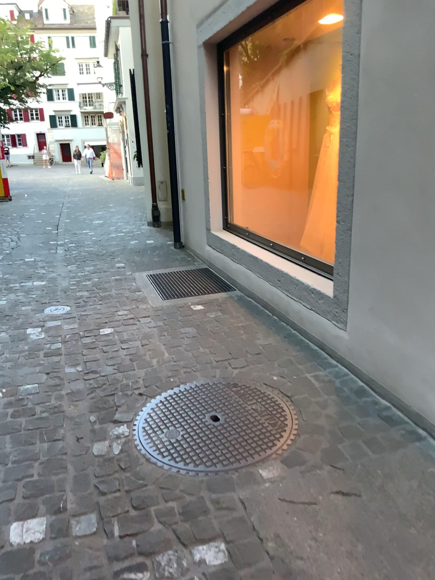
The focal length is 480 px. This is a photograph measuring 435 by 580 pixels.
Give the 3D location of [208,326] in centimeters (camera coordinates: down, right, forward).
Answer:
(29, -6, 328)

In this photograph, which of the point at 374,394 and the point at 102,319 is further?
the point at 102,319

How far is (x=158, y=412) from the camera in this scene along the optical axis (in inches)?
88.4

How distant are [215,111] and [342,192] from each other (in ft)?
8.31

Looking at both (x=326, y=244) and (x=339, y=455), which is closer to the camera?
(x=339, y=455)

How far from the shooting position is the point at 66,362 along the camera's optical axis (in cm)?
281

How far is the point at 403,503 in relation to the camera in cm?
162

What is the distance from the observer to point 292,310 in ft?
10.2

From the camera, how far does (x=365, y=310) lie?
2.33 meters

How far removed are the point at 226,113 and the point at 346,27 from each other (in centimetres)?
237

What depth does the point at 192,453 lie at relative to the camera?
1938mm

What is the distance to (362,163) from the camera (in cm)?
219

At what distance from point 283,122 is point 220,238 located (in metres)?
1.47

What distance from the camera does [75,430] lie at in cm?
214

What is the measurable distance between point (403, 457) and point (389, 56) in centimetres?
158

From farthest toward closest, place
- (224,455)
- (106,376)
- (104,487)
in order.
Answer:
(106,376), (224,455), (104,487)

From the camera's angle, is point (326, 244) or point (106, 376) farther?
point (326, 244)

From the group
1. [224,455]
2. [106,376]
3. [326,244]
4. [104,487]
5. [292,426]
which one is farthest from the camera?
[326,244]

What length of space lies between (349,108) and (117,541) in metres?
2.00

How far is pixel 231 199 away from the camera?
186 inches

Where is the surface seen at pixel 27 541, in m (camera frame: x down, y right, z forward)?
(0.82, -0.60, 1.53)

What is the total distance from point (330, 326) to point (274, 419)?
0.73 metres

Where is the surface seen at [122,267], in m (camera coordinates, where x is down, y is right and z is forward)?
(-0.17, -0.96, 4.90)
